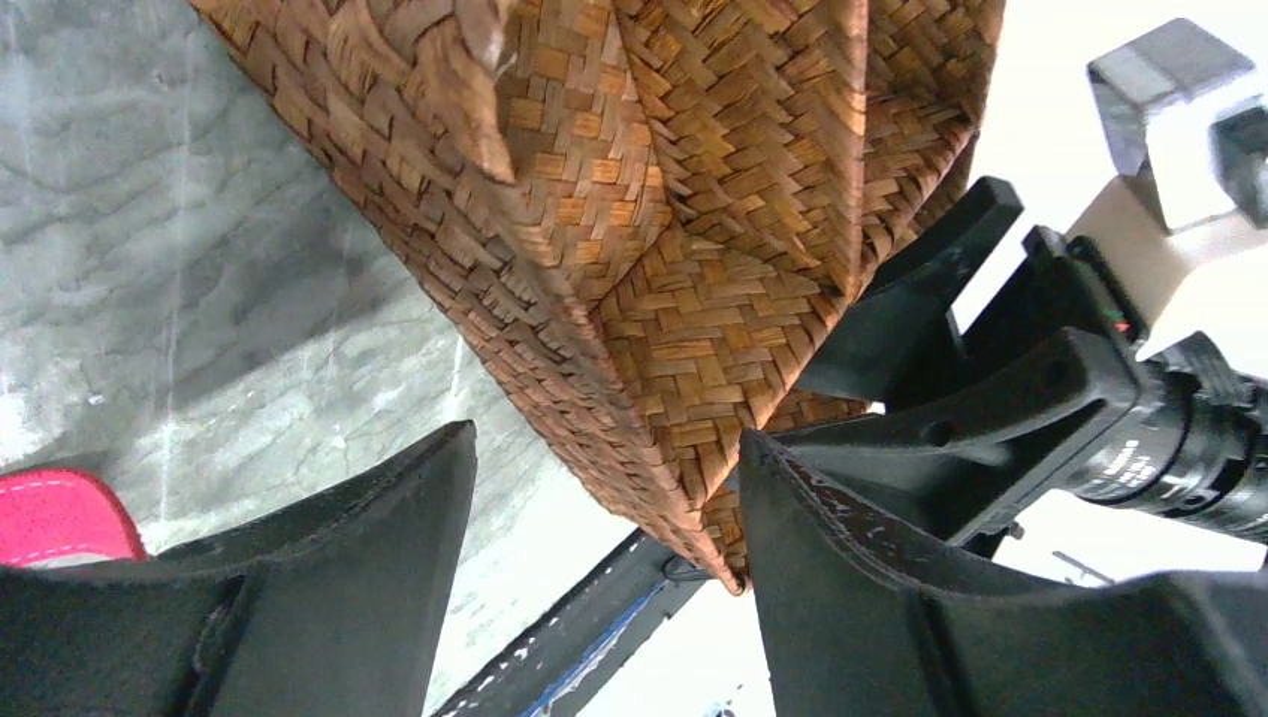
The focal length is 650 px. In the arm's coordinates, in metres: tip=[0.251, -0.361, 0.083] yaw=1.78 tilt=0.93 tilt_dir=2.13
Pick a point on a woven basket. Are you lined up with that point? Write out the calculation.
Woven basket: at (640, 172)
Going straight down, the gripper lands at: (543, 402)
Offset right in the image: about 0.082 m
Offset up in the image: about 0.030 m
Image right, in the arm's axes = (cos(yaw), sin(yaw)) = (cos(1.78), sin(1.78)) = (-0.208, 0.978)
Image up, in the arm's axes = (-sin(yaw), cos(yaw)) = (-0.978, -0.208)
Move = offset right * image right + offset up * image up = 0.082 * (-0.208, 0.978) + 0.030 * (-0.978, -0.208) = (-0.046, 0.074) m
Target = tip + move = (0.251, -0.361) + (-0.046, 0.074) = (0.205, -0.287) m
Length of the move = sqrt((-0.046)^2 + 0.074^2) = 0.087 m
Lined up (within 0.02 m)? 0.087 >= 0.02, so no
